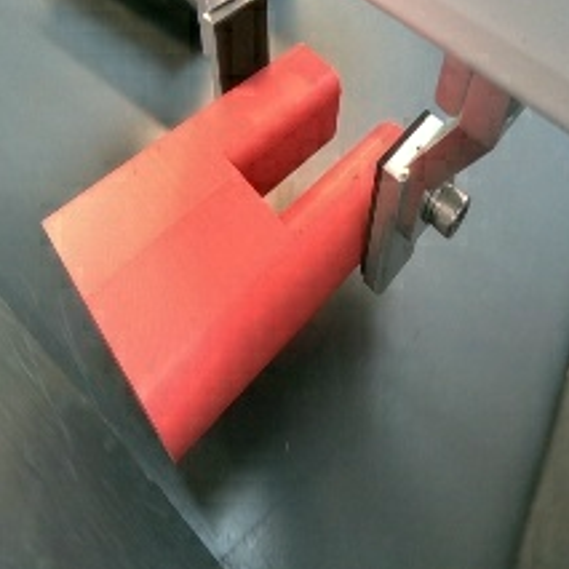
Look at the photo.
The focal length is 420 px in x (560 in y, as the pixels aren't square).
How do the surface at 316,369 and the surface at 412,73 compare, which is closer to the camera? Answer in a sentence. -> The surface at 316,369 is closer to the camera.
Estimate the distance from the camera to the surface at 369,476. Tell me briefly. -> Around 5.3 inches.
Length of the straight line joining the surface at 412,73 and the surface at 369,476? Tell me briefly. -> About 6.6 inches apart.
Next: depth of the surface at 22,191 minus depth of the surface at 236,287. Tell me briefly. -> By about 2.6 inches.
